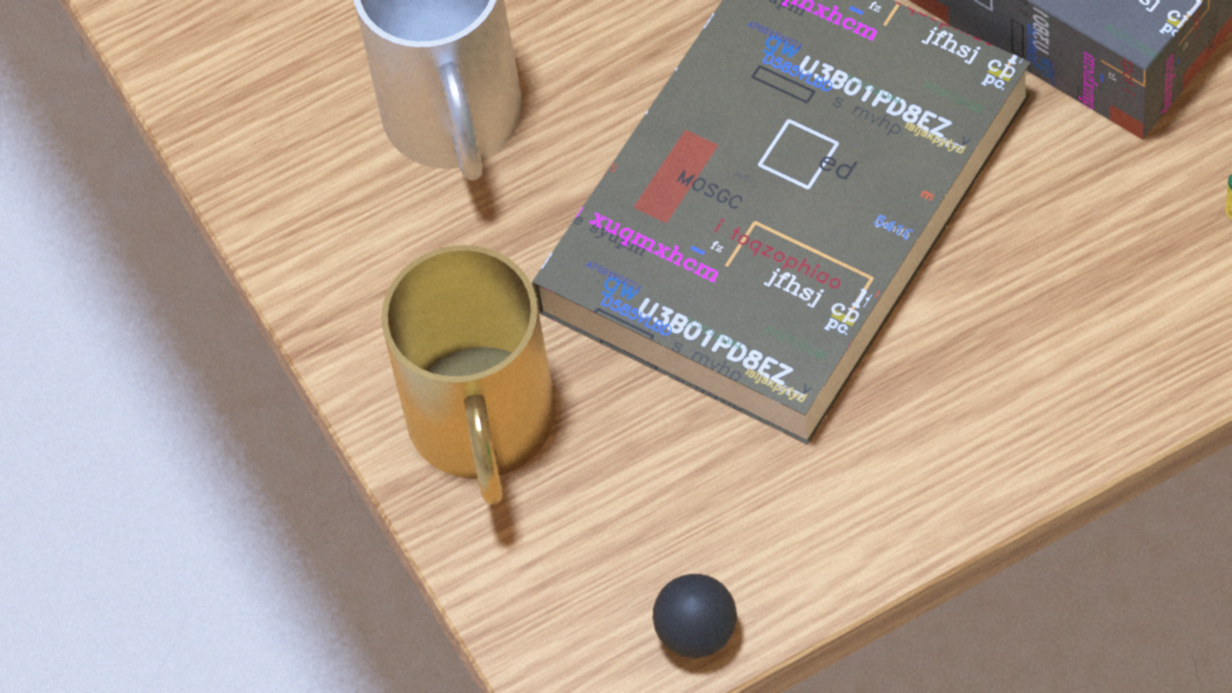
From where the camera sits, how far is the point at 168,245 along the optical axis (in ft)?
10.15

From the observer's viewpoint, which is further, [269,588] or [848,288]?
[269,588]

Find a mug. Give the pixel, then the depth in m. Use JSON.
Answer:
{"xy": [444, 79], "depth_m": 2.262}

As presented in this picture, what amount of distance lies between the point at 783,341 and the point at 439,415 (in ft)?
0.57

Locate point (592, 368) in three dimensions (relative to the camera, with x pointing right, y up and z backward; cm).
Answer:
(-1.2, -1.1, -229.2)

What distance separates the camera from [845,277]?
7.446 ft

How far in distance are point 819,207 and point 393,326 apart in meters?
0.22

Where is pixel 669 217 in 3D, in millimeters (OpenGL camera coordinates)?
(26, 63, -2293)

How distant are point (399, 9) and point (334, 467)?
2.351 feet

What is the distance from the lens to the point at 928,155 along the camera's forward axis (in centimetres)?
229.9

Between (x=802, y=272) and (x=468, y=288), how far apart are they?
0.535ft

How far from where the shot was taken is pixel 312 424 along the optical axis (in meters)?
3.02

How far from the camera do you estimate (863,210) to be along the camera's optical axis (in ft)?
7.50

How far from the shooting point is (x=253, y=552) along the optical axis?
2.98 m

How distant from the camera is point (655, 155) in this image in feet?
7.58

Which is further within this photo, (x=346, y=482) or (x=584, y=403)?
(x=346, y=482)

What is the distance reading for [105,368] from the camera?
10.019 ft
